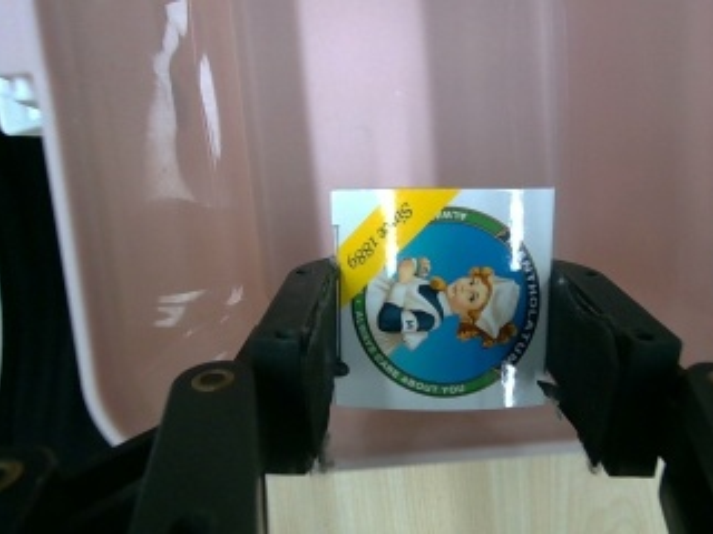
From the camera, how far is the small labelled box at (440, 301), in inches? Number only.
3.9
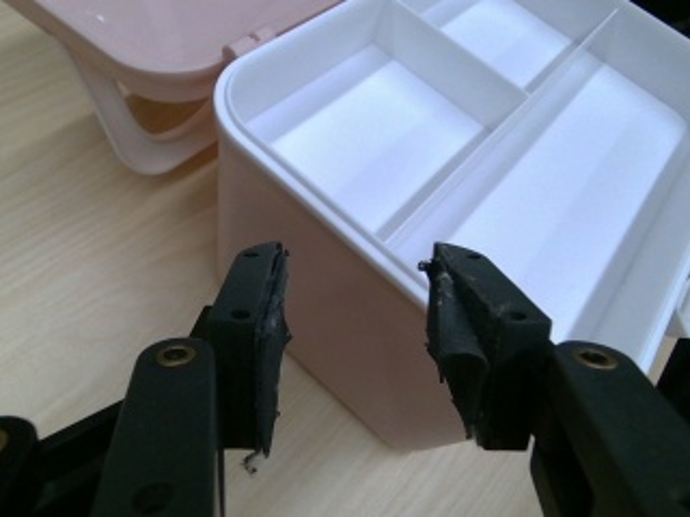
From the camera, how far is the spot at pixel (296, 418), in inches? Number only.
9.2
